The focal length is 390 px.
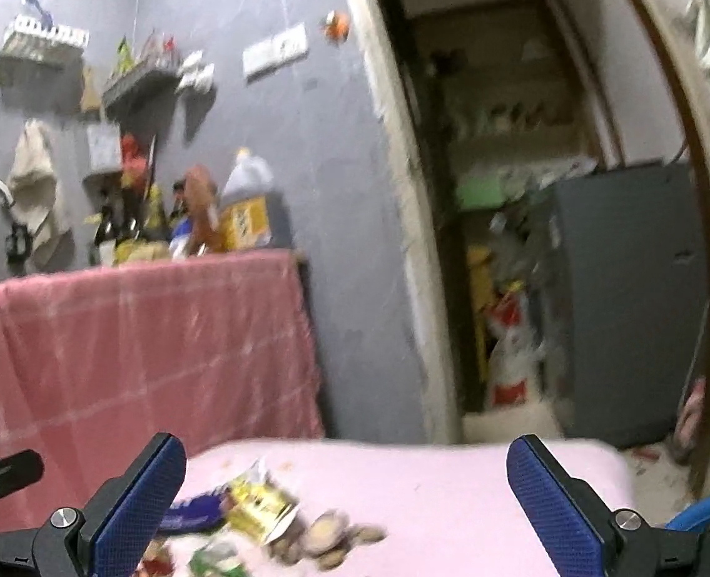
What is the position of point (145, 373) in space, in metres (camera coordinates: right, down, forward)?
(-0.244, 0.095, 0.393)

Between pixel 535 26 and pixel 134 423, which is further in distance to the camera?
pixel 535 26

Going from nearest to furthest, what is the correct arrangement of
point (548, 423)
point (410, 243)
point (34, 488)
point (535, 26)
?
point (34, 488) < point (410, 243) < point (548, 423) < point (535, 26)

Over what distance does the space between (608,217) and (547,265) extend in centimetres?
35.4

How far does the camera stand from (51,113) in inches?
28.00

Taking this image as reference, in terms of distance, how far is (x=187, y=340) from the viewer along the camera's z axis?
46.5cm

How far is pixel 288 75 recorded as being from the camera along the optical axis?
2.562 ft

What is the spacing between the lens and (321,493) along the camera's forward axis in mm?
305

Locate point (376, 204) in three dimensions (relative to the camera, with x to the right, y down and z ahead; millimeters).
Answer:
(43, -166, 754)

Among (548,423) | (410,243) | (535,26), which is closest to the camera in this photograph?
(410,243)

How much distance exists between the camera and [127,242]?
72.0cm

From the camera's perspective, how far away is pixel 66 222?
736mm

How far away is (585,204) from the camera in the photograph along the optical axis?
35.78 inches

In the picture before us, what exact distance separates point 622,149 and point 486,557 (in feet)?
6.159

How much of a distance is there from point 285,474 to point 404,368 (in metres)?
0.456

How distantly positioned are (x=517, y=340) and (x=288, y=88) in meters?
1.294

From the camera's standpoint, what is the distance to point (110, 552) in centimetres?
5.1

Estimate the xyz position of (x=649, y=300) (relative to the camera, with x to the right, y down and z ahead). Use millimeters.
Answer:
(843, 11, 867)

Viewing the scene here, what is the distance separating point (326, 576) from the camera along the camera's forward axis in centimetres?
19.3

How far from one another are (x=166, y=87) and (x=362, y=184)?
2.278 feet

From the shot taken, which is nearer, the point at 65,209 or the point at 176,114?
the point at 65,209

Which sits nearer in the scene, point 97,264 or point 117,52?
point 97,264

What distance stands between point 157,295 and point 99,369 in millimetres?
123
